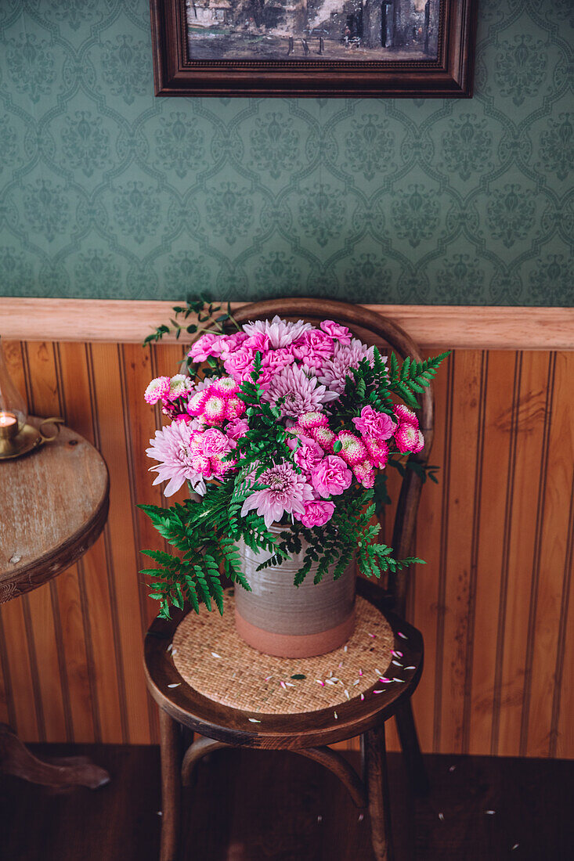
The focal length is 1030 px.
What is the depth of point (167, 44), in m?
1.602
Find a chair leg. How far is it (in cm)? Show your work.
Location: (412, 749)
Edge pixels: (402, 704), (421, 794)
Size in the image = √((421 − 402)² + (794 − 704)²) = 92 px
Actual size ≈ 16.6 cm
Distance = focal length × actual size ÷ size in the image = 1030 × 16.6 ÷ 92 = 185.8 cm
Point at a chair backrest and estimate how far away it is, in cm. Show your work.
Location: (402, 347)
Edge pixels: (326, 300), (404, 608)
Size in the image = √((404 − 326)² + (608 − 300)²) = 318 px
Actual size ≈ 50.6 cm
Distance = focal length × actual size ÷ size in the image = 1030 × 50.6 ÷ 318 = 163.9 cm
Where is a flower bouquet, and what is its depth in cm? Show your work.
Location: (280, 474)
Edge pixels: (244, 637), (311, 325)
Size in the image = √((311 − 244)² + (637 − 325)²) = 319 px
Actual size ≈ 42.3 cm
Distance = focal length × actual size ÷ size in the image = 1030 × 42.3 ÷ 319 = 136.6 cm
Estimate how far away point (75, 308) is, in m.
1.746
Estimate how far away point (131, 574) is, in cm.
189.4
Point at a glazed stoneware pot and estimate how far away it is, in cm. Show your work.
Location: (292, 606)
Edge pixels: (236, 589), (352, 625)
Size in the image = √((352 − 236)² + (625 − 589)²) = 121 px
Actual size ≈ 17.9 cm
Distance = focal length × actual size ÷ size in the image = 1030 × 17.9 ÷ 121 = 152.4 cm
